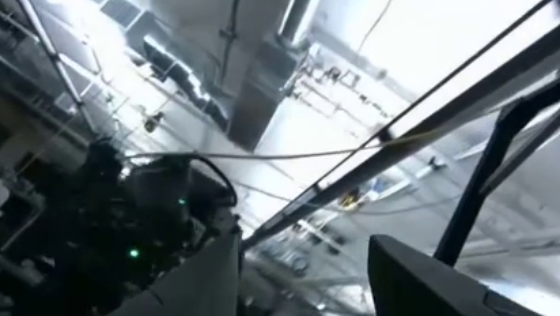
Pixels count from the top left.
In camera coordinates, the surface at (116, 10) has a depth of 11.5 feet.
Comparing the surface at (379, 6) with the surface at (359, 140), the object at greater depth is the surface at (359, 140).
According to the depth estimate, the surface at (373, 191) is 12.6 feet from the camera.
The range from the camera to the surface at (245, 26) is 9.4 feet.
